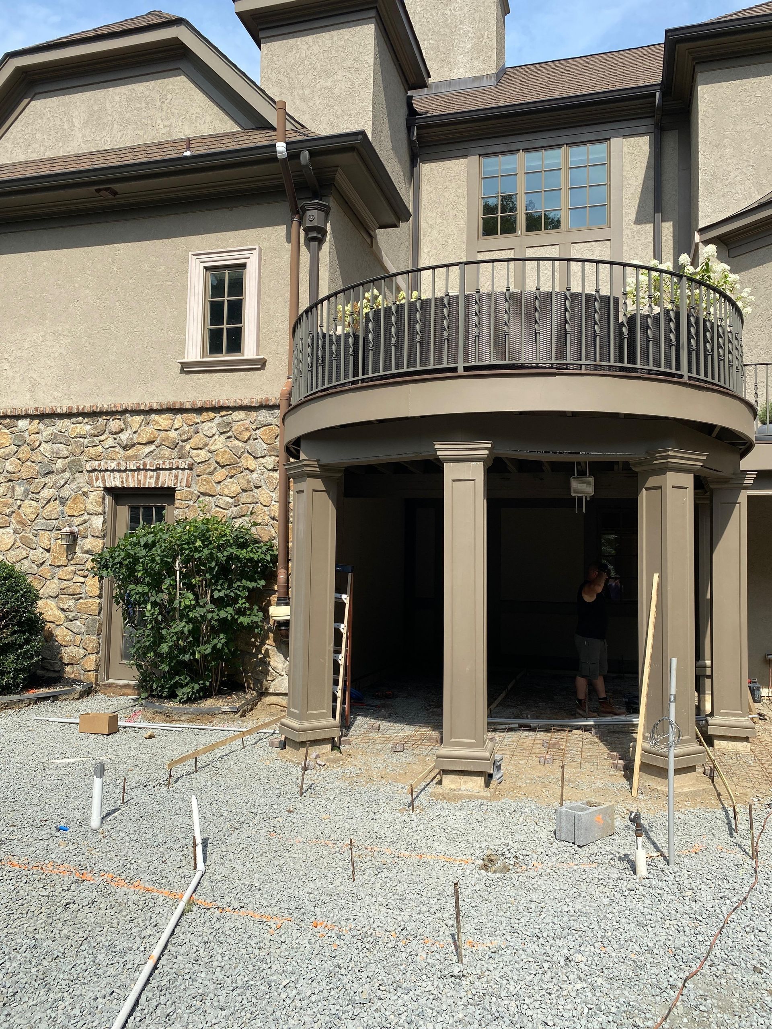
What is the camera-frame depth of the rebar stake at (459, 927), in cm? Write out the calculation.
Edge pixels: (455, 881), (460, 964)
Real size across the view ≈ 38.3 cm
Size in pixels = sqrt((460 - 455)^2 + (964 - 881)^2) = 83 px
Focal length ≈ 730 px
Depth = focal length * real size / size in pixels = 730 * 38.3 / 83 = 336.9 cm
